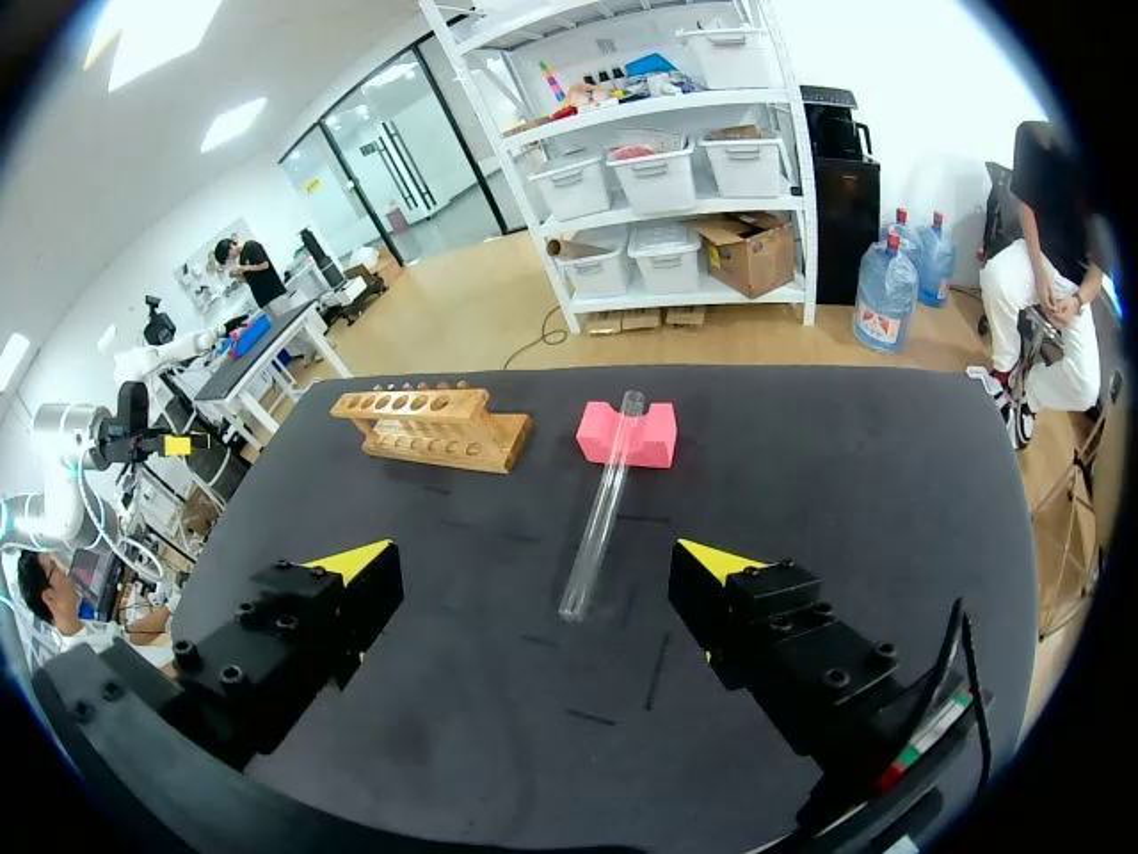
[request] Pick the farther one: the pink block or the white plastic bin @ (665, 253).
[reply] That would be the white plastic bin.
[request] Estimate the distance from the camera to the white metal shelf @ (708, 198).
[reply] About 1100 millimetres.
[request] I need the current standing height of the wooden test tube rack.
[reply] I'd say 84 millimetres.
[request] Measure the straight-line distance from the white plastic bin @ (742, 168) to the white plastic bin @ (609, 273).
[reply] About 746 millimetres.
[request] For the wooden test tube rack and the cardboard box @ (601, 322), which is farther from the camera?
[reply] the cardboard box
